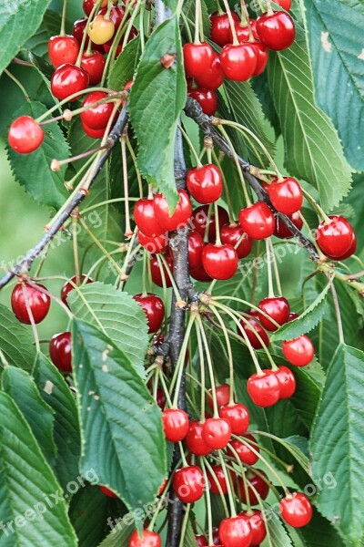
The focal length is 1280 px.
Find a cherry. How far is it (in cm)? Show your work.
Location: (335, 236)
Endpoints: (332, 258), (338, 215)
Size in the image = sqrt((338 - 332)^2 + (258 - 215)^2) = 43 px
True size: about 2.2 cm
Distance = focal length * true size / size in the image = 1280 * 2.2 / 43 = 65.5 cm
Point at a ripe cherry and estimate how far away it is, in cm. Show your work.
Location: (176, 215)
Endpoints: (155, 214), (191, 208)
Size in the image = sqrt((191 - 155)^2 + (214 - 208)^2) = 36 px
True size: about 1.8 cm
Distance = focal length * true size / size in the image = 1280 * 1.8 / 36 = 64.0 cm
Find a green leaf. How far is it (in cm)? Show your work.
Location: (117, 419)
Endpoints: (83, 321), (139, 518)
Size in the image = sqrt((139 - 83)^2 + (518 - 321)^2) = 205 px
True size: about 9.3 cm
Distance = focal length * true size / size in the image = 1280 * 9.3 / 205 = 58.1 cm
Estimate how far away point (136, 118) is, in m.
0.603
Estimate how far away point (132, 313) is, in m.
0.630
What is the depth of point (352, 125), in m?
0.588
